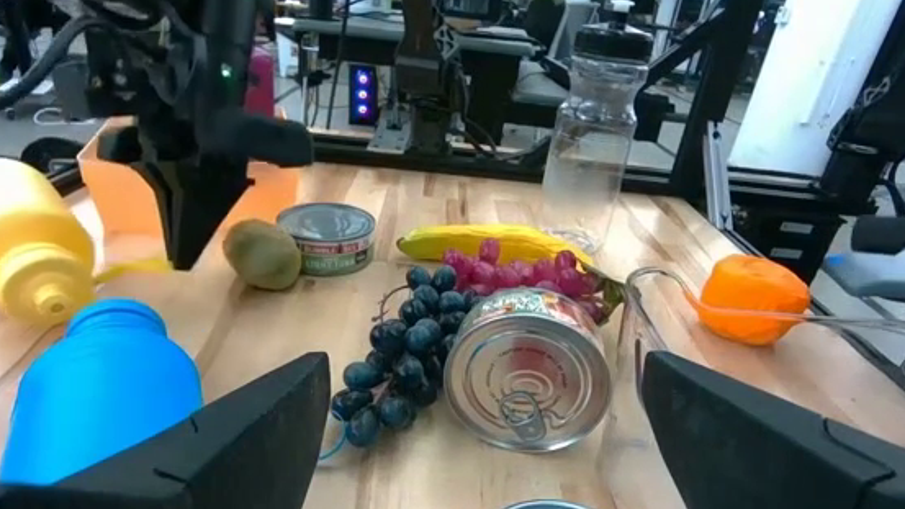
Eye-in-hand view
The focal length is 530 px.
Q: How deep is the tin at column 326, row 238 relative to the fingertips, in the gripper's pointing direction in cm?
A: Approx. 31.5 cm.
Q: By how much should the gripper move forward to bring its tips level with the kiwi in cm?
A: Approx. 27.6 cm.
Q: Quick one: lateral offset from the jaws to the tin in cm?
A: 10.4 cm left.
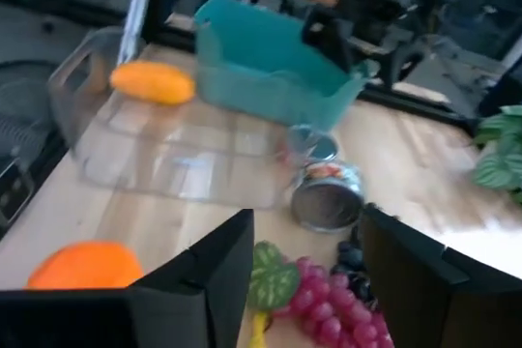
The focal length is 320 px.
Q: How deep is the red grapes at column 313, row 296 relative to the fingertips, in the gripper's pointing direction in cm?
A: Approx. 11.4 cm.
